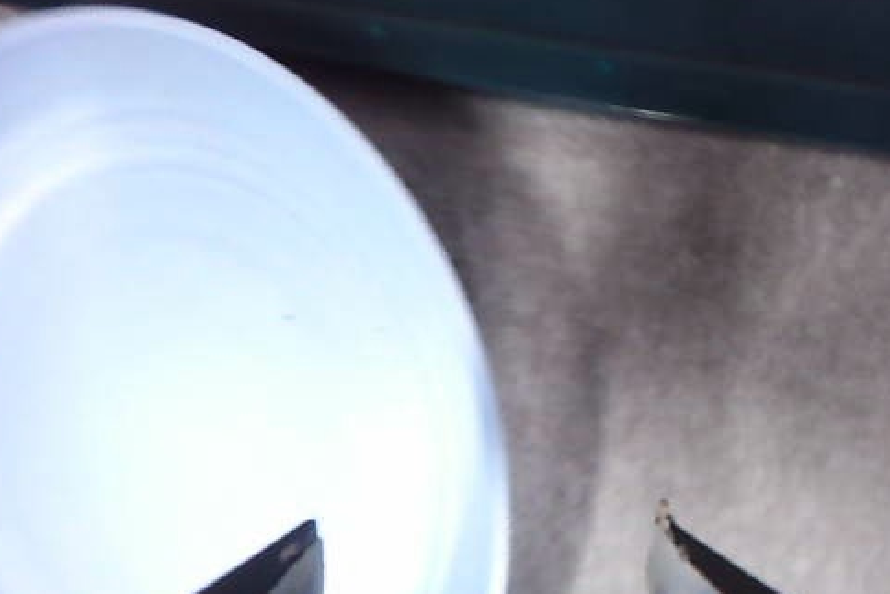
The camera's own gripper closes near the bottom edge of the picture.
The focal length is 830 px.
With respect to the gripper tips, the lateral displacement of the plate near [184, 333] is 7 centimetres to the left.
Along where the gripper points, the separation between its tips and the plate near [184, 333] is 9 centimetres.
According to the wrist camera, the plate near [184, 333] sits relative to the claw's center line at 1 centimetre up.
